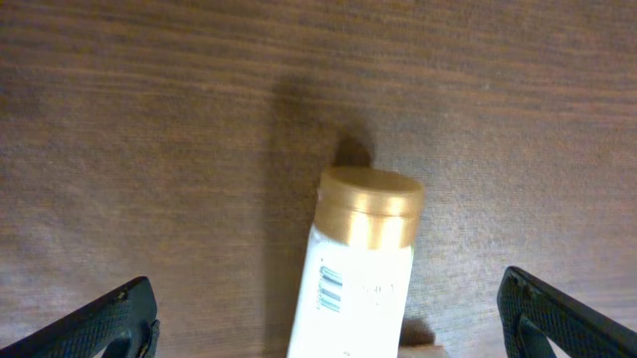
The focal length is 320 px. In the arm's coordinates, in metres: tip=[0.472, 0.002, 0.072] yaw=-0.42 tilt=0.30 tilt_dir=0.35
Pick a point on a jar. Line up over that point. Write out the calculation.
Jar: pixel (359, 257)
Spot straight below the gripper: (285, 206)
Offset right in the picture ≈ 0.026 m
Offset up in the picture ≈ -0.009 m
Picture right, in the arm's axes = (cos(yaw), sin(yaw)) = (cos(-0.42), sin(-0.42)) = (0.913, -0.408)
Picture up, in the arm's axes = (-sin(yaw), cos(yaw)) = (0.408, 0.913)
Move = offset right × picture right + offset up × picture up = 0.026 × (0.913, -0.408) + (-0.009) × (0.408, 0.913) = (0.020, -0.019) m
Target = tip + move = (0.472, 0.002) + (0.020, -0.019) = (0.492, -0.017) m
Distance to move = √(0.020² + (-0.019)²) = 0.028 m
Lined up to begin with (within 0.02 m)? 0.028 ≥ 0.02, so no
